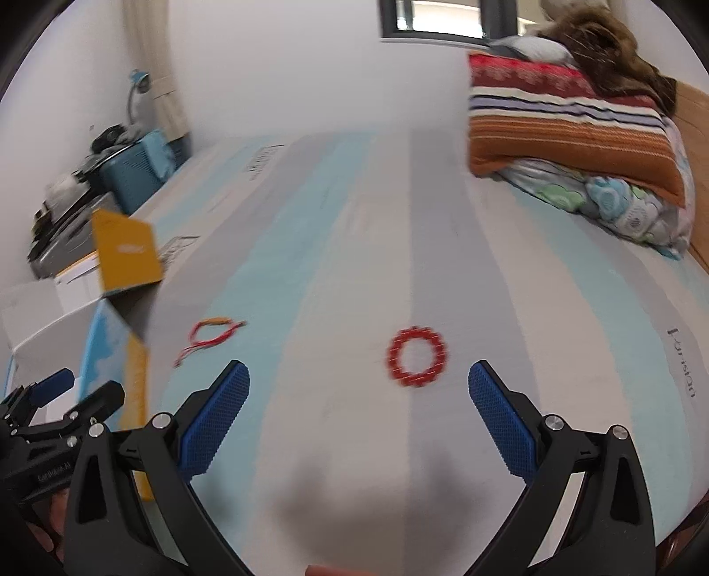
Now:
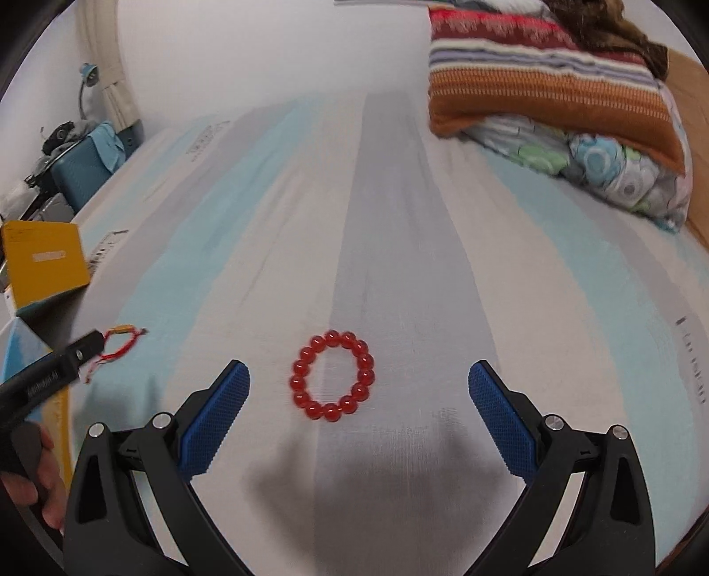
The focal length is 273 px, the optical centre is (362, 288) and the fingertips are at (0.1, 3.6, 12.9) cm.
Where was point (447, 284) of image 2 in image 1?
[492, 297]
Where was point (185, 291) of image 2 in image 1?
[280, 292]
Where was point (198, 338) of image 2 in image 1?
[302, 330]
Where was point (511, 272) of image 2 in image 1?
[537, 291]
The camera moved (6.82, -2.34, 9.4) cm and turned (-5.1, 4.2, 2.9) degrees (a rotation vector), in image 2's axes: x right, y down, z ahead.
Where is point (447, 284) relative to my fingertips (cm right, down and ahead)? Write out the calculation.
Same point in image 1: (492, 297)
Lens distortion: too large to triangulate
Depth by eye: about 27.3 cm
Right of the camera: about 8.8 cm
Down from the camera: about -0.5 cm
Offset = (right, down, depth) - fingertips = (8.8, -0.5, 27.3) - (0.1, 3.6, 12.9) = (8.7, -4.1, 14.4) cm
Between the fingers? no
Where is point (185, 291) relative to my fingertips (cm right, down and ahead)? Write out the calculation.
Same point in image 1: (280, 292)
Lens distortion: too large to triangulate
Depth by eye: about 28.3 cm
Right of the camera: about -21.6 cm
Down from the camera: about 0.3 cm
Offset = (right, down, depth) - fingertips = (-21.6, 0.3, 28.3) - (0.1, 3.6, 12.9) = (-21.7, -3.3, 15.4) cm
Between the fingers? no
